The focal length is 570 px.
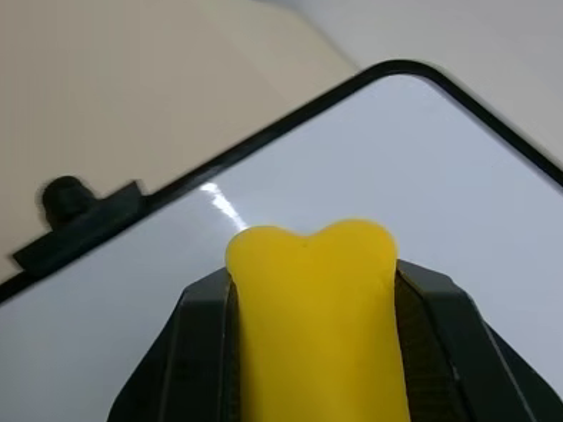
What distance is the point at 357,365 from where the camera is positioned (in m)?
0.088

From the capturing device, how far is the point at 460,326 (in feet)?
0.258

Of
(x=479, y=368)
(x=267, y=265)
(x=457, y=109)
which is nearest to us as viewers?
(x=479, y=368)

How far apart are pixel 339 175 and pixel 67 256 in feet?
0.212

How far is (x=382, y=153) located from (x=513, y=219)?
0.033 metres

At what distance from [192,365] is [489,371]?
0.120 feet

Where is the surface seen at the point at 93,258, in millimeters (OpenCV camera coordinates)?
(-42, 11, 124)

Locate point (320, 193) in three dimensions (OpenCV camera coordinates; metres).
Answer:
(0.009, -0.004, 0.131)

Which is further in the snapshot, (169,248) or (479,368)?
(169,248)

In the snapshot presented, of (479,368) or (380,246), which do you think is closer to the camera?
(479,368)

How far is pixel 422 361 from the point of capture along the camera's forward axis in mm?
82

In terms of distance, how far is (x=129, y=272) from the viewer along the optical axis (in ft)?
0.401

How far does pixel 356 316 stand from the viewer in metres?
0.092

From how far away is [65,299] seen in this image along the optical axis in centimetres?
11.9

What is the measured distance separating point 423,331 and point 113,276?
2.75 inches

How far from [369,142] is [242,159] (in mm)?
31

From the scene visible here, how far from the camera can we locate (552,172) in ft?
0.424

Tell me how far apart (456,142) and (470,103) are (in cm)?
1.3

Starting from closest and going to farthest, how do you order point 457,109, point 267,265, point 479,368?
1. point 479,368
2. point 267,265
3. point 457,109

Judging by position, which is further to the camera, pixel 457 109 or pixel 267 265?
pixel 457 109

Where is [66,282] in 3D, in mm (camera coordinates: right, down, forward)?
(-47, 16, 122)

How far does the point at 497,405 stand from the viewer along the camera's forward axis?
0.212 feet

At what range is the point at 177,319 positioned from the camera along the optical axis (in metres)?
0.080
